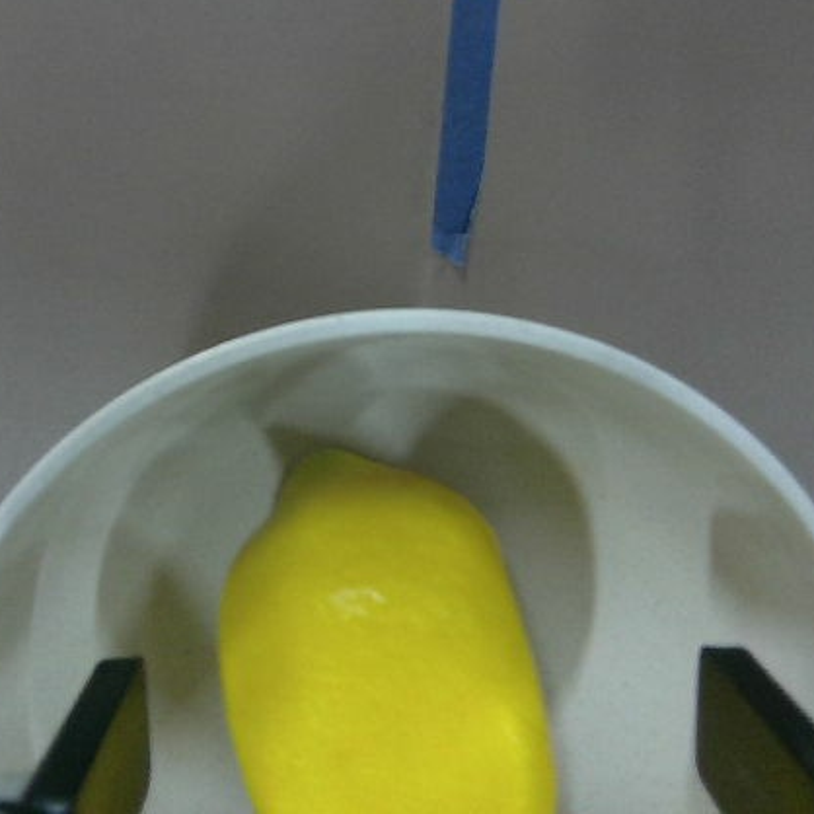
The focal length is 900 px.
- Tell me which way, left or right, the TCP should go for the bowl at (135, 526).
- Left.
- you need to point at the bowl - up or down in your camera picture?
- Up.
- Depth to the lemon, please. (Unit: inches) No need to be exact.
- ~6 inches.
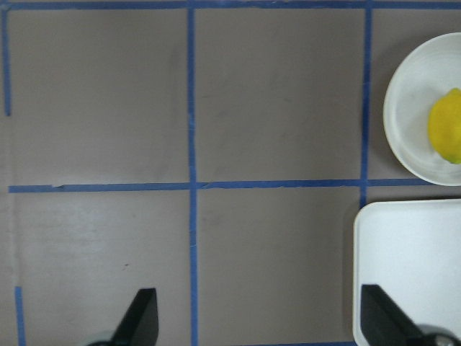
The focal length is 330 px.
- Tell me which way, left or right, the TCP should go for the lemon.
- Right.
- you need to point at the lemon - up or down in your camera picture?
- Up.
- Depth to the lemon, please. (Unit: inches) No need to be exact.
- ~16 inches.
